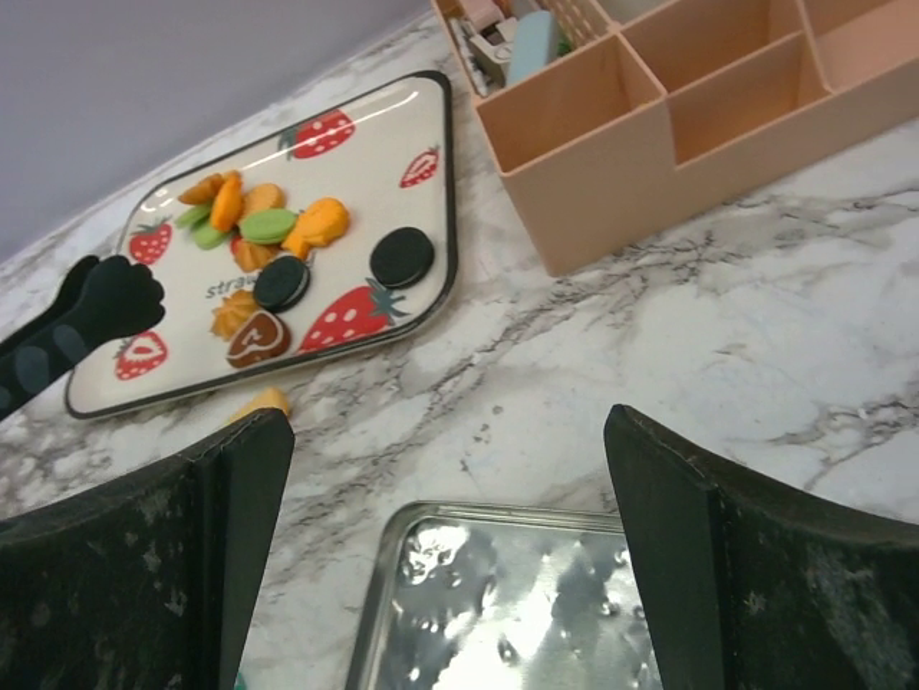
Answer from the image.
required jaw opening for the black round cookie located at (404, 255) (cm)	4.4
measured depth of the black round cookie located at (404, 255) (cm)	37.9
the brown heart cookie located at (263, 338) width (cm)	4.6
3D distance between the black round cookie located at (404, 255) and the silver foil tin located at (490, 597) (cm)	22.0
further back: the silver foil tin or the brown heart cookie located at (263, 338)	brown heart cookie
